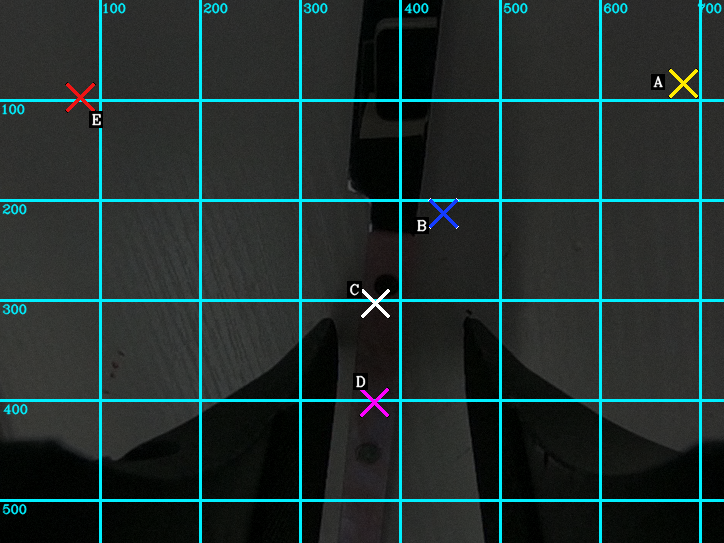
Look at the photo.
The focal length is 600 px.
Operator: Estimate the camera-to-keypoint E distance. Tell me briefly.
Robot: I'd estimate 138 mm.
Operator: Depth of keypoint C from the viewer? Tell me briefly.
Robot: Close to 144 mm.
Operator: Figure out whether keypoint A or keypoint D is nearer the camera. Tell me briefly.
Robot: It looks like keypoint A is nearer.
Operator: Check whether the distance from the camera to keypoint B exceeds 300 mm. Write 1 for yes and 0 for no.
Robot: 0
